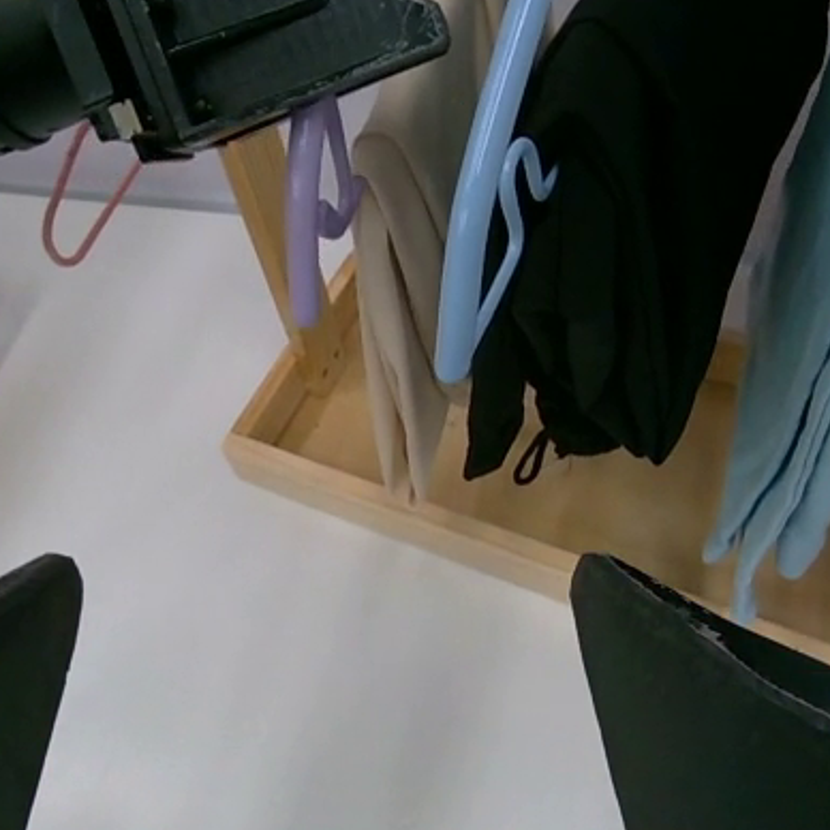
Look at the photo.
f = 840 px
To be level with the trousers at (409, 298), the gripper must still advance 20.7 centimeters.
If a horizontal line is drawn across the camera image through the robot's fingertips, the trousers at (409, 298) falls above it.
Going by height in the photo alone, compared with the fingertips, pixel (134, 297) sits higher.
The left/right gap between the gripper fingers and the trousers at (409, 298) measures 3.3 centimeters to the right.
